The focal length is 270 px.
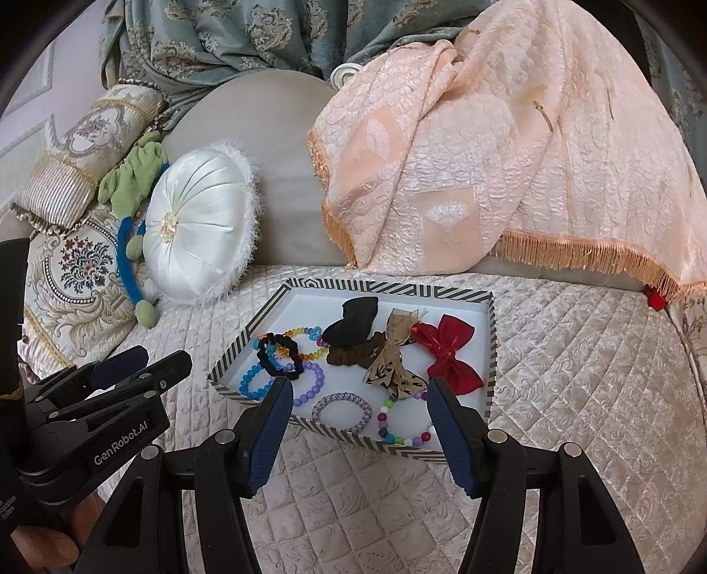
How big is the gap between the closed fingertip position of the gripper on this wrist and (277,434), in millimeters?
48

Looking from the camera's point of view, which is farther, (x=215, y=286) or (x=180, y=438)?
(x=215, y=286)

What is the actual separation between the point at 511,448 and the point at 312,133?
0.551 metres

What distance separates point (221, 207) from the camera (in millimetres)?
461

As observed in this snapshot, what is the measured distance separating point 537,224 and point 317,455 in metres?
0.427

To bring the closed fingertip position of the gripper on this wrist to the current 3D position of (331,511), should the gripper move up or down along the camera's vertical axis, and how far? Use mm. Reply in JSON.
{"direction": "down", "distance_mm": 146}

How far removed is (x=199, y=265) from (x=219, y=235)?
77 mm

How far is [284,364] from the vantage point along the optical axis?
1.170 ft

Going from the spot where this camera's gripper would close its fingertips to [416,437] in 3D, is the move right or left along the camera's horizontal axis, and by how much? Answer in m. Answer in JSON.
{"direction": "right", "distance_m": 0.059}

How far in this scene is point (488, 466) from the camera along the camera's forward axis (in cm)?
6.7

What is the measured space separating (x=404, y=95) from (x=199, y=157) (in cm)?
44.1

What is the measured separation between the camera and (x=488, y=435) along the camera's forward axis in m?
0.075

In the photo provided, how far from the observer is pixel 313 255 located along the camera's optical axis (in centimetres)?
59.8

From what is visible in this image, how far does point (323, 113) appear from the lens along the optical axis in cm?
41.8

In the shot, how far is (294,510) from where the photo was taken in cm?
20.5

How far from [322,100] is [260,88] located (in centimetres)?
17.7

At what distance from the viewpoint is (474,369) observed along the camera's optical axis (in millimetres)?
292

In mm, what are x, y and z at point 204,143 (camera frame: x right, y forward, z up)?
(-398, 536, 448)

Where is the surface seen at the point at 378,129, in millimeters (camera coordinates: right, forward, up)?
(38, 370, 300)

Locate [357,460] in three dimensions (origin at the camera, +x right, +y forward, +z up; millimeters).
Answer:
(2, 241, -145)

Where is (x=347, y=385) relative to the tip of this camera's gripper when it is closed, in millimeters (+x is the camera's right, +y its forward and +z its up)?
(-10, 183, -49)

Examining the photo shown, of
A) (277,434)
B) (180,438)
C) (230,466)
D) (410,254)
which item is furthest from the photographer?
(410,254)

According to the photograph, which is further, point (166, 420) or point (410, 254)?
point (410, 254)

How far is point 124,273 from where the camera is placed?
0.525 metres

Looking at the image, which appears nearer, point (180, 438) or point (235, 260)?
point (180, 438)

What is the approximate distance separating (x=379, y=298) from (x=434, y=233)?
0.141 metres

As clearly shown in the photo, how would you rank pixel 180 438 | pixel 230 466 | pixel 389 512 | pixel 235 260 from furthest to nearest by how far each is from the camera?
pixel 235 260, pixel 180 438, pixel 389 512, pixel 230 466
